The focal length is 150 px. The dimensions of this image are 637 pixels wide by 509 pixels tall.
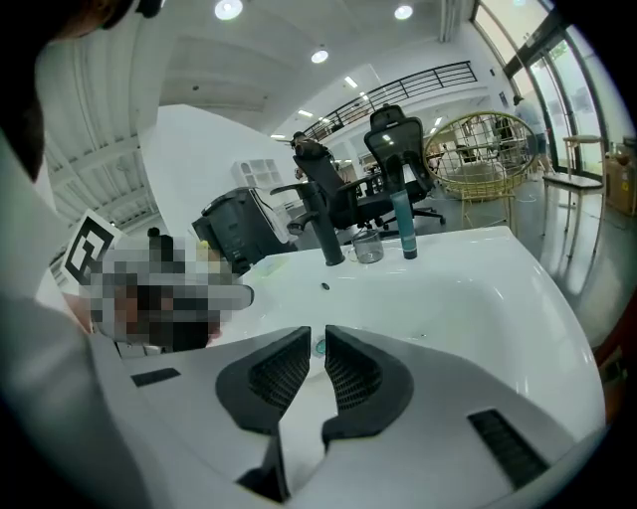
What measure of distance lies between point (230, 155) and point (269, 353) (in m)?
3.425

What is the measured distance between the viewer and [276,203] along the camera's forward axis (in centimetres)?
299.8

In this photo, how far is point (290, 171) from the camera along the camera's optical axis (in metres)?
3.510

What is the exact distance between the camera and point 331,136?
456.4 centimetres

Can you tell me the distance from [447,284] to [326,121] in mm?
6638

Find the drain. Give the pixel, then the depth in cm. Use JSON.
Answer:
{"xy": [317, 347], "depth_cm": 28.5}

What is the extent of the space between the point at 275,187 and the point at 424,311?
3.370 m

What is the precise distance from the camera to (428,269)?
19.0 centimetres

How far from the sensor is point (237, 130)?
2.518m

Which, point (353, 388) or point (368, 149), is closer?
point (353, 388)

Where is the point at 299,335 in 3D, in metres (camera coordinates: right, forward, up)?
(-0.011, 0.088, -0.053)

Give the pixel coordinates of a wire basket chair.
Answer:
[483,154]

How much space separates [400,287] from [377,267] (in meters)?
0.056

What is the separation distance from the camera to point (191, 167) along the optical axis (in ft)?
5.794

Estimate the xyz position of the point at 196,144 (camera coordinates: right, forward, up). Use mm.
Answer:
(-2054, 1819, 1839)

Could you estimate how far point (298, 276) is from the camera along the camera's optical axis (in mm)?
349

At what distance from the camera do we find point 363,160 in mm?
4575

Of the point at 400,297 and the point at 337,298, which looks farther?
the point at 337,298

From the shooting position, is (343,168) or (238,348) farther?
(343,168)
